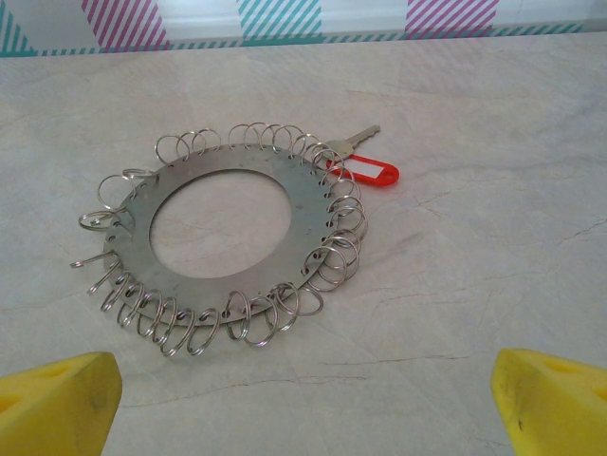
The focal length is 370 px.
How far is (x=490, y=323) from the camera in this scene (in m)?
0.171

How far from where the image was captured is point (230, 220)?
8.90 inches

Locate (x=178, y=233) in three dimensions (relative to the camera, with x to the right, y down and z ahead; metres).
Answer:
(-0.072, 0.002, 0.223)

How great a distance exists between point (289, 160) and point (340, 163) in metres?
0.035

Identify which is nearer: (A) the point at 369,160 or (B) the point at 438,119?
(A) the point at 369,160

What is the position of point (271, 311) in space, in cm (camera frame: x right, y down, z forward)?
(-1.4, 4.1, 18.5)

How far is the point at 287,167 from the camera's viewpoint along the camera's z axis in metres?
0.253

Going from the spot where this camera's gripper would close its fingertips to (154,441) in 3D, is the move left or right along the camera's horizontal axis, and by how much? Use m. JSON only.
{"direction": "left", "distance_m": 0.061}

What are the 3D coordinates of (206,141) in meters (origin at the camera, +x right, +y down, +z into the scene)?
(-0.070, -0.067, 0.281)

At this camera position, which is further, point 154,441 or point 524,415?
point 154,441

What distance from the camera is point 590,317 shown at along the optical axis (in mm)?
169

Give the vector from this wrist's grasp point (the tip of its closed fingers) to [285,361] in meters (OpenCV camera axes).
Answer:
(-0.007, 0.024, 0.075)

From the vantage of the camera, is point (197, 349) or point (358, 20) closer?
point (197, 349)

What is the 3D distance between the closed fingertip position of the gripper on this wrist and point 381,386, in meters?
0.079

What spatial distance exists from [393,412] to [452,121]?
0.209 metres

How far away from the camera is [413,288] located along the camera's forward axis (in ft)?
0.610

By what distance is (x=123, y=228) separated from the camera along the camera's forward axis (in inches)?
9.00

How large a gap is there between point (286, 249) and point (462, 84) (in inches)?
8.40

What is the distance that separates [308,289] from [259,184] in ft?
0.282

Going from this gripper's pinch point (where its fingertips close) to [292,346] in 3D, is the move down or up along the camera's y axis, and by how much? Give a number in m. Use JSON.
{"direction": "down", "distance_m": 0.019}

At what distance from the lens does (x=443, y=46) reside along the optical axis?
1.141 feet

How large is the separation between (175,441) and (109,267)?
0.344 feet

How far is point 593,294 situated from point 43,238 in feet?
1.002

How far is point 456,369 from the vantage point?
0.159 meters

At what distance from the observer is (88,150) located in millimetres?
286

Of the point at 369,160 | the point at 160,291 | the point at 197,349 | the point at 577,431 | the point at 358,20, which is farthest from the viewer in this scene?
the point at 358,20

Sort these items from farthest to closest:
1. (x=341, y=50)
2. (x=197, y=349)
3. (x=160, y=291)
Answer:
(x=341, y=50)
(x=160, y=291)
(x=197, y=349)
